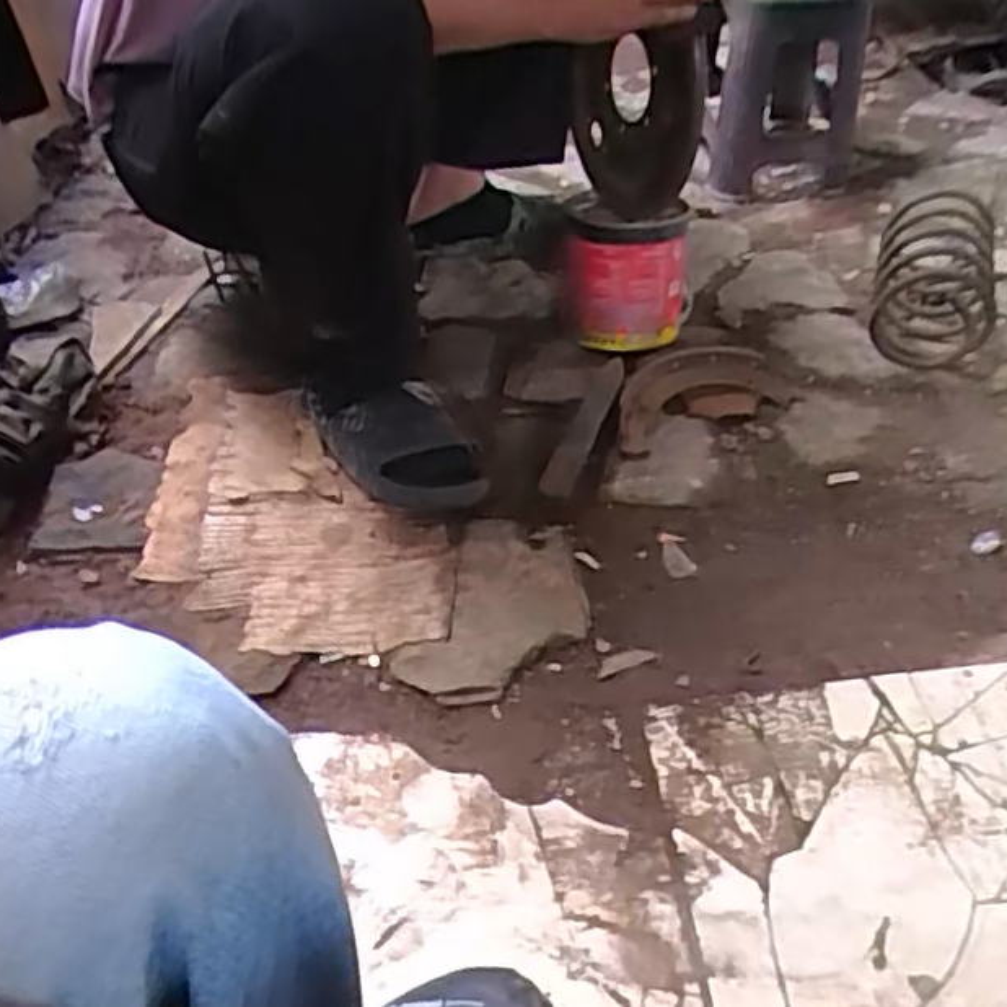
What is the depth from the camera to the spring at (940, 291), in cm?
119.8
